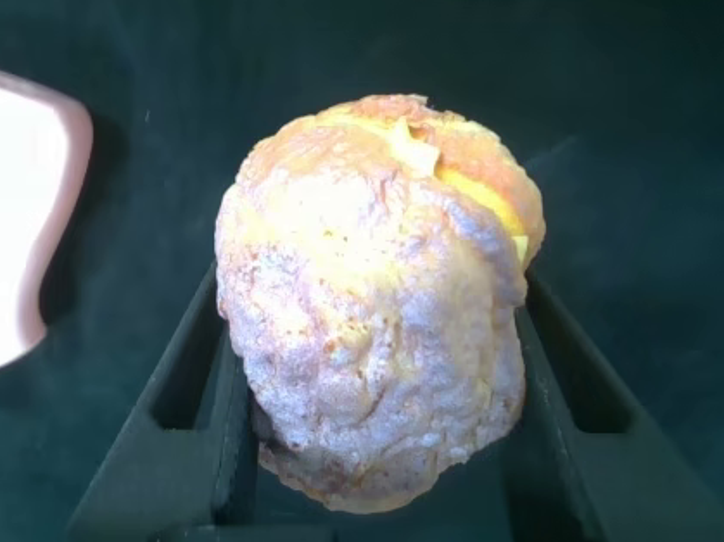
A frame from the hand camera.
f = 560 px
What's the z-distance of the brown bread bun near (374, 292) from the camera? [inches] About 3.1 in from the camera.
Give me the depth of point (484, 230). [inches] About 3.3 in from the camera.
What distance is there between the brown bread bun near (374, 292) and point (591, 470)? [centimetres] Roughly 3.6 cm in a straight line.
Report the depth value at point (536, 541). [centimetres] The camera is 8.2 cm from point (536, 541).
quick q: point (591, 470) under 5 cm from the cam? no
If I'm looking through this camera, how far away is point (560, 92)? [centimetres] 17.1 cm or so.
